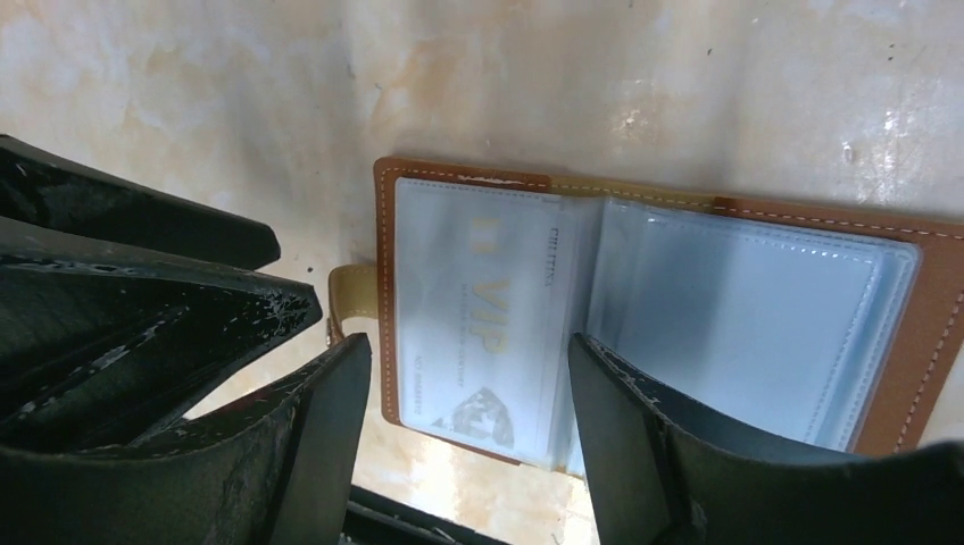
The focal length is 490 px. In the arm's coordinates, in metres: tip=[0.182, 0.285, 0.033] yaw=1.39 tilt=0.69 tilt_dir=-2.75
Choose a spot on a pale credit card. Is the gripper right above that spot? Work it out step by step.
Pale credit card: pixel (478, 329)
Where the gripper would land: (486, 328)
Error right in the picture ≈ -0.002 m
Error up in the picture ≈ -0.001 m
Picture right, in the arm's axes = (cos(yaw), sin(yaw)) = (cos(1.39), sin(1.39)) = (0.180, 0.984)
Picture up, in the arm's axes = (-sin(yaw), cos(yaw)) = (-0.984, 0.180)
Move = error right × picture right + error up × picture up = -0.002 × (0.180, 0.984) + (-0.001) × (-0.984, 0.180) = (0.001, -0.002) m
Goal = tip + move = (0.182, 0.285) + (0.001, -0.002) = (0.183, 0.283) m
Length of the move = √(0.001² + (-0.002)²) = 0.002 m
Lined up (within 0.02 m)? 0.002 < 0.02, so yes
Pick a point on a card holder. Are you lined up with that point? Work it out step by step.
Card holder: pixel (935, 329)
Where the gripper would land: (486, 328)
Error right in the picture ≈ 0.116 m
Error up in the picture ≈ 0.017 m
Picture right, in the arm's axes = (cos(yaw), sin(yaw)) = (cos(1.39), sin(1.39)) = (0.180, 0.984)
Picture up, in the arm's axes = (-sin(yaw), cos(yaw)) = (-0.984, 0.180)
Move = error right × picture right + error up × picture up = 0.116 × (0.180, 0.984) + 0.017 × (-0.984, 0.180) = (0.004, 0.117) m
Goal = tip + move = (0.182, 0.285) + (0.004, 0.117) = (0.186, 0.402) m
Length of the move = √(0.004² + 0.117²) = 0.117 m
Lined up (within 0.02 m)? 0.117 ≥ 0.02, so no
